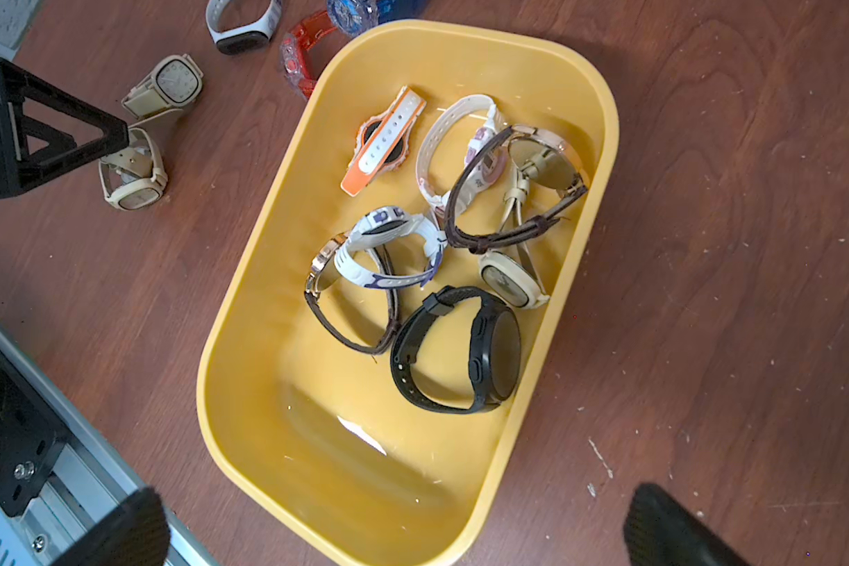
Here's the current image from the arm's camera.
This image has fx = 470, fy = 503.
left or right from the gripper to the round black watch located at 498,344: right
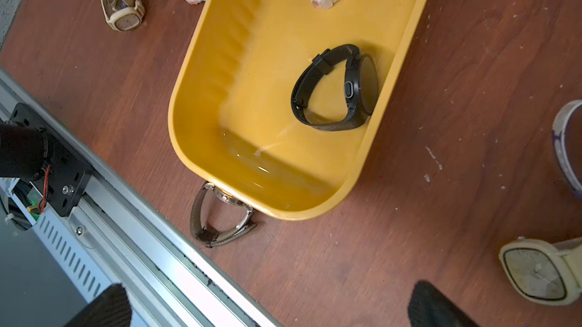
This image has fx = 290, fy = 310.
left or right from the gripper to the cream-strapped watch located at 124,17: left
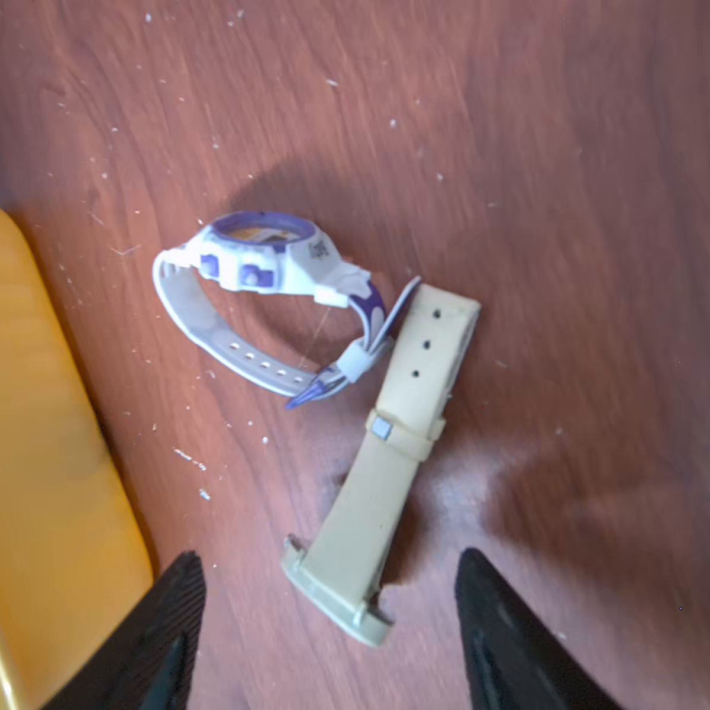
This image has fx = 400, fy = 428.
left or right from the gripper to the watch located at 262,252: left
